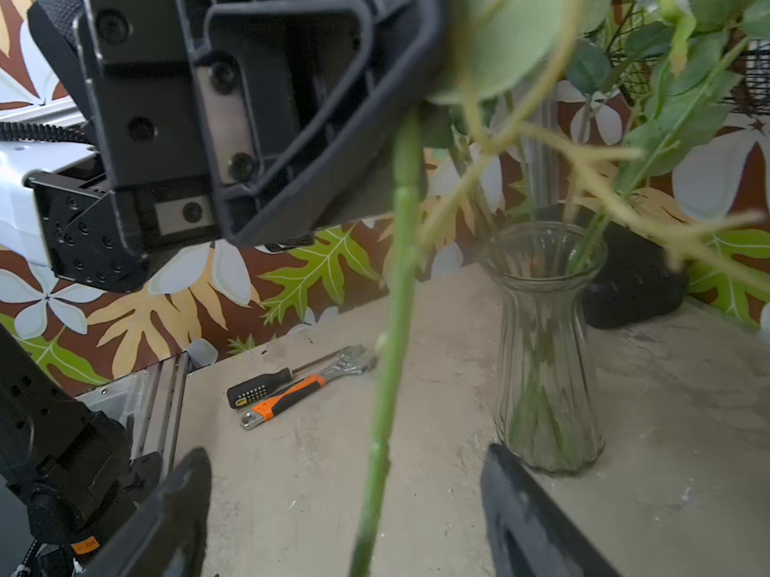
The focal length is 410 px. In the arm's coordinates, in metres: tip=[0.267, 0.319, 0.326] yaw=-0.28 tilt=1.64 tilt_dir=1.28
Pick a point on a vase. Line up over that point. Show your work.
Vase: pixel (544, 412)
Going straight down, the gripper lands: below the picture
Error right in the picture ≈ 0.138 m
Error up in the picture ≈ 0.223 m
Picture right, in the arm's axes = (cos(yaw), sin(yaw)) = (cos(-0.28), sin(-0.28)) = (0.961, -0.276)
Picture up, in the arm's axes = (-sin(yaw), cos(yaw)) = (0.276, 0.961)
Move = error right * picture right + error up * picture up = 0.138 * (0.961, -0.276) + 0.223 * (0.276, 0.961) = (0.194, 0.176) m
Goal = tip + move = (0.267, 0.319) + (0.194, 0.176) = (0.461, 0.495) m
Length of the move = sqrt(0.194^2 + 0.176^2) = 0.262 m
Lined up already (within 0.02 m)? 0.262 >= 0.02, so no
